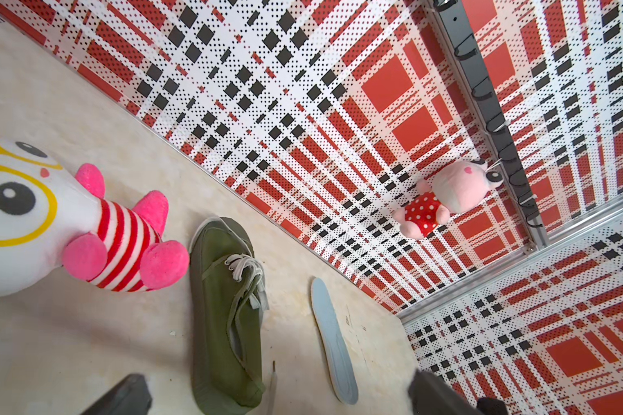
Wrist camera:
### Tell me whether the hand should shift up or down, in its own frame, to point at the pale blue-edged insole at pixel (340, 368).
down

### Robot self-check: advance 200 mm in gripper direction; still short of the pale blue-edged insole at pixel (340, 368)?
yes

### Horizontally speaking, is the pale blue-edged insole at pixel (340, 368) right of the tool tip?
yes

